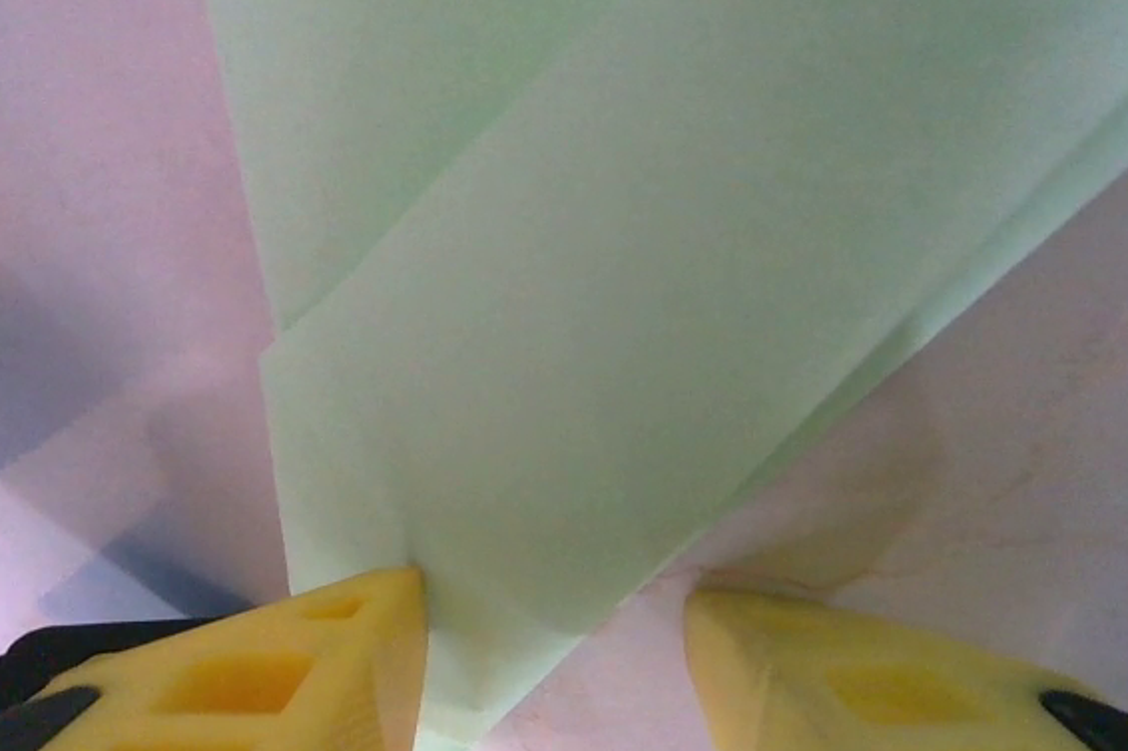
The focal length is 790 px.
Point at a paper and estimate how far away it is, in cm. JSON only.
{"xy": [867, 86], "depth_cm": 5.2}
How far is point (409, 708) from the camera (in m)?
0.09
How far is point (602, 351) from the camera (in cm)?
7.4
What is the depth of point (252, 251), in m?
0.09
